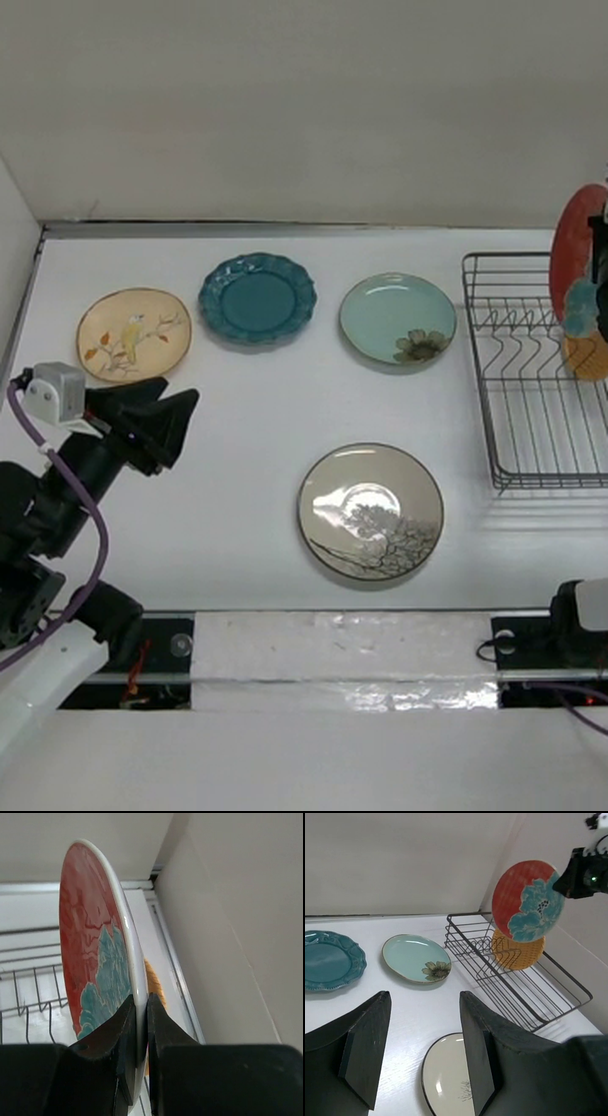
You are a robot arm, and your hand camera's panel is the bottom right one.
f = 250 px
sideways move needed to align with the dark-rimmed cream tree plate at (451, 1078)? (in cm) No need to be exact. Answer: 4 centimeters right.
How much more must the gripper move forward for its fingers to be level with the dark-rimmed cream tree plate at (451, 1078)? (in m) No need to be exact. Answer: 0.05 meters.
